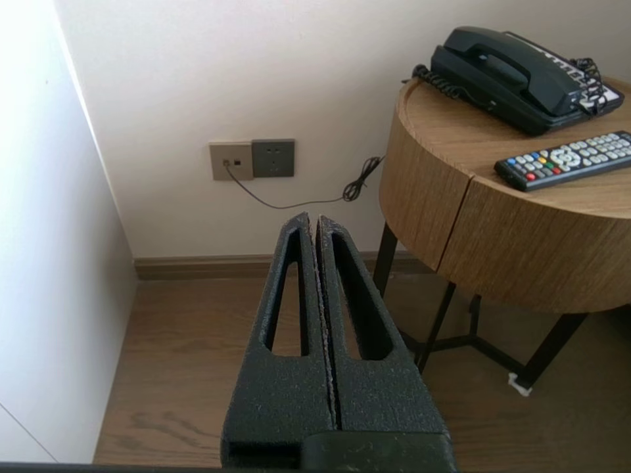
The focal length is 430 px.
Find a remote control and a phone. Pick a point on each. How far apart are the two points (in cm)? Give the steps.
Remote control: at (571, 161), depth ≈ 46.0 cm
Phone: at (545, 90), depth ≈ 50.8 cm
Difference across the image ≈ 9.5 cm
Depth difference = 50.8 − 46.0 = 4.8 cm
Total distance = √(difference across the image² + depth difference²) = √(9.5² + 4.8²) = 10.6 cm
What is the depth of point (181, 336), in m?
1.083
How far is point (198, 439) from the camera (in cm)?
90.8
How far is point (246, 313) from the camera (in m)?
1.124
